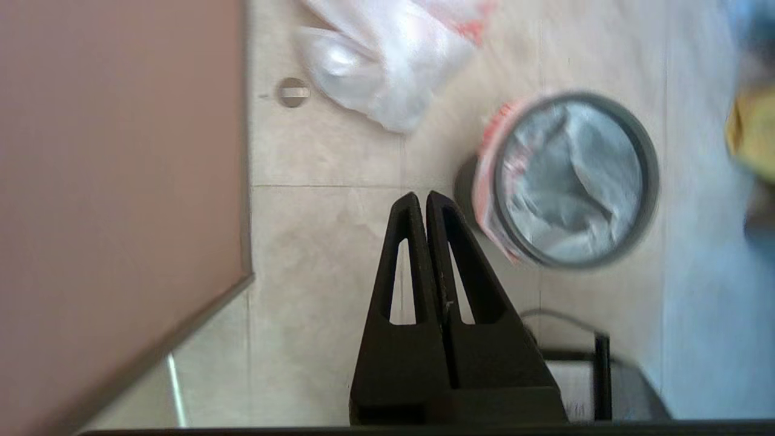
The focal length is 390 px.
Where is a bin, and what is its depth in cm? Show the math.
Position in the image: (650, 175)
Edges: (475, 165), (657, 193)
Size in pixels = √((657 − 475)² + (193 − 165)²) = 184 px
True size ≈ 27.0 cm
Distance from the camera = focal length × true size ÷ size in pixels = 390 × 27.0 ÷ 184 = 57.2 cm
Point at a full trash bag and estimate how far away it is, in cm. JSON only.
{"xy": [387, 66], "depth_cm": 64.5}
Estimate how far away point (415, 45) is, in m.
0.69
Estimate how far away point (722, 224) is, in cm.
92.0
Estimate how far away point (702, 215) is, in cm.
91.2
